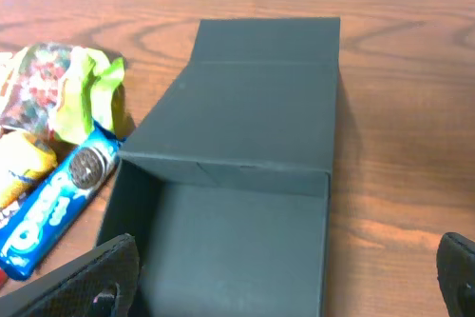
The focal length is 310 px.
> Figure out the distance from the fingertips to the Oreo pack at (18, 246). (in metres)
0.357 m
> left or right to line up w/ the green packet at (63, 81)?
Left
> What forward distance along the approach axis separates the fingertips from the green packet at (63, 81) (metres)?
0.321 m
